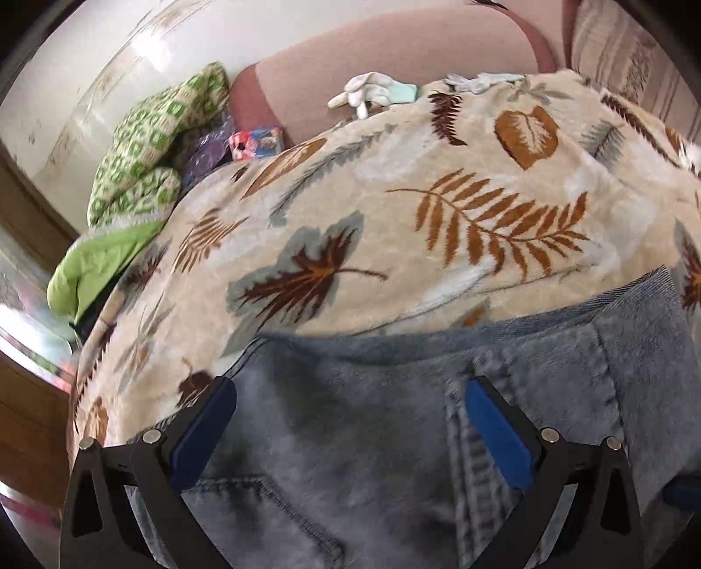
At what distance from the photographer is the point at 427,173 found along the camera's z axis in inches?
9.42

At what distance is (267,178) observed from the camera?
38.3cm

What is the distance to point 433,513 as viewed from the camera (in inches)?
3.22

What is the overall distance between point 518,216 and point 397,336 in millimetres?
140

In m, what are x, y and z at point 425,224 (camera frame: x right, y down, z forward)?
(0.060, -0.061, 0.204)

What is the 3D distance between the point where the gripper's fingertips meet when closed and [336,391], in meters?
0.016

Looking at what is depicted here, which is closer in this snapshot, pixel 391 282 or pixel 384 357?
pixel 384 357

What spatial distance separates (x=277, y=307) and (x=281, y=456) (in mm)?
121

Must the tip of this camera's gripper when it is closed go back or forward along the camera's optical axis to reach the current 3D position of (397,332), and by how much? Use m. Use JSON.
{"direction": "forward", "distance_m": 0.027}

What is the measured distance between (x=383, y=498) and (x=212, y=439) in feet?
0.244

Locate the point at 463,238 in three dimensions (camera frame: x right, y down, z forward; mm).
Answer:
(84, -46, 184)

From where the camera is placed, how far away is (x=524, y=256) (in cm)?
15.0

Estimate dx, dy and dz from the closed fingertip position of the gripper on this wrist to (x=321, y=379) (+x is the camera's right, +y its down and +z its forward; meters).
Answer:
(-0.015, 0.008, 0.013)

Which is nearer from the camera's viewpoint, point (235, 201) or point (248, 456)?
point (248, 456)

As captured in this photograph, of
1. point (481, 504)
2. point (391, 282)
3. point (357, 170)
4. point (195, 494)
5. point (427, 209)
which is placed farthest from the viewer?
point (357, 170)

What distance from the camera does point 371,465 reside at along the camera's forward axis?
0.103m

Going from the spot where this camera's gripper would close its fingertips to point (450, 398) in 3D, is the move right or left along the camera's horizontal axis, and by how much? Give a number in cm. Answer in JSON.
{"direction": "right", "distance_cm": 4.7}

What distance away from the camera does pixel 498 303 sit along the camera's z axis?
0.465 feet

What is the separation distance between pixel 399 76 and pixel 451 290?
0.471 m

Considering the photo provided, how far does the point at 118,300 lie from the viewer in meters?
0.366

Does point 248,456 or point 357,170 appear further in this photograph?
point 357,170

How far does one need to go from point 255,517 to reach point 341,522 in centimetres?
5.2

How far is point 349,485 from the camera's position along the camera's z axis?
0.101 meters

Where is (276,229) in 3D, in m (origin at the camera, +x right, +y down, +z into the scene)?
(-0.080, -0.079, 0.279)

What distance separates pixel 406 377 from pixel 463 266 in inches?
3.35

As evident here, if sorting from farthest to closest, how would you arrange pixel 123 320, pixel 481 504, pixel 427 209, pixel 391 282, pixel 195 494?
pixel 123 320, pixel 427 209, pixel 391 282, pixel 195 494, pixel 481 504

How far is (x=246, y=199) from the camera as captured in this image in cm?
36.4
